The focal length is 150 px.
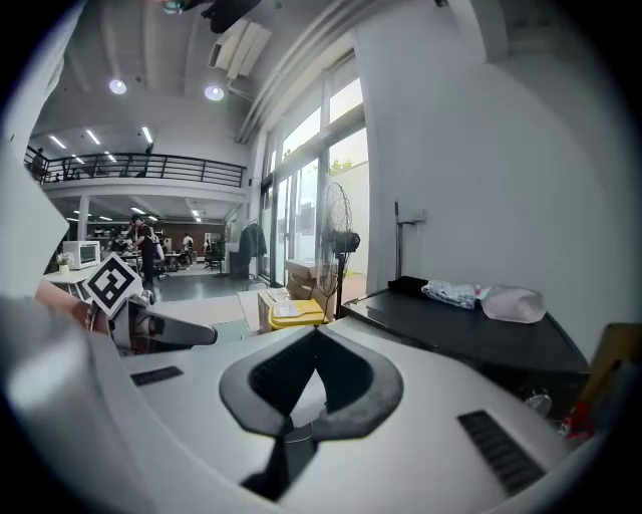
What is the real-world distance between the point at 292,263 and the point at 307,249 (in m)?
0.830

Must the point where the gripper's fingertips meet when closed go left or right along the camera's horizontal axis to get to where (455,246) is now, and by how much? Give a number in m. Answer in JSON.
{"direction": "right", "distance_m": 0.824}

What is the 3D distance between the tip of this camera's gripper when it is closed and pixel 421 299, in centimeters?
51.4

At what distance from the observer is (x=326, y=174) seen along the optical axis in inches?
85.40

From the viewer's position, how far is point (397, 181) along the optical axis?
99.2 cm

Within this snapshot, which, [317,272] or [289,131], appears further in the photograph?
[289,131]

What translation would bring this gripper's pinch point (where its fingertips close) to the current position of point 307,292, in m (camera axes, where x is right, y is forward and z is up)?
(-0.108, 1.411, -0.375)

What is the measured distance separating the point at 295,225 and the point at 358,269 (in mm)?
1608

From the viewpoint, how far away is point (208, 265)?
5393 mm

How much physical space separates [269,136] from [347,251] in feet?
18.668

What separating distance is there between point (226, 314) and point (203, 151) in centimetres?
588.9

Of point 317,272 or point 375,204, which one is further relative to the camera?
point 317,272

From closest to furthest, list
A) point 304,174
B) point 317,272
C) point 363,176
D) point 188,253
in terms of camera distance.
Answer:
point 317,272
point 363,176
point 304,174
point 188,253

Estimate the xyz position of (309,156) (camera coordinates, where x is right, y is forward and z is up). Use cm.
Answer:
(-16.3, 244.7, 169.6)

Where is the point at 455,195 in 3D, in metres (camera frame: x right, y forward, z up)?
(0.829, 0.697, 0.336)

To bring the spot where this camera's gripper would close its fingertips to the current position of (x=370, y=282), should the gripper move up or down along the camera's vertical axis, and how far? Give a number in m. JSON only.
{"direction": "down", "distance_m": 0.201}

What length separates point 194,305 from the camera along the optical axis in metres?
2.127

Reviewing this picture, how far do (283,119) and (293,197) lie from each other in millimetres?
3111

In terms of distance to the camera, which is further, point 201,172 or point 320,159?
point 201,172

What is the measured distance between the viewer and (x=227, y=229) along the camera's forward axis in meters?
5.603

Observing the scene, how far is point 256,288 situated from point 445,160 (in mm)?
3918

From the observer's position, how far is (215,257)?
211.88 inches

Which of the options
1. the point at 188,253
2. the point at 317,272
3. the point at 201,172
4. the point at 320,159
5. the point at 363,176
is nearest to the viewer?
the point at 317,272

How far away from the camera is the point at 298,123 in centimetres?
295.6

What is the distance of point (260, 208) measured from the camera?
469.1 centimetres

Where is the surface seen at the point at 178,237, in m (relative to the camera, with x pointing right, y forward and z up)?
(-5.693, 4.819, 0.547)

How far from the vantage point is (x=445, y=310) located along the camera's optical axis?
1.131ft
